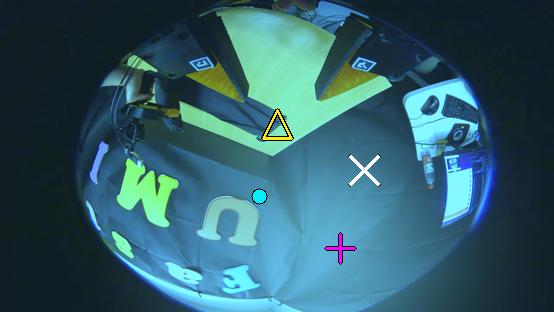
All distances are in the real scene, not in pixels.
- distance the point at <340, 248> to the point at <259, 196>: 546 mm
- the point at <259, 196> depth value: 677 mm
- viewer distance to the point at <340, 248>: 493 mm
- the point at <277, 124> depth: 541 mm
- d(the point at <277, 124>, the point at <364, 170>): 518 mm
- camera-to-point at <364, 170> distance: 623 mm
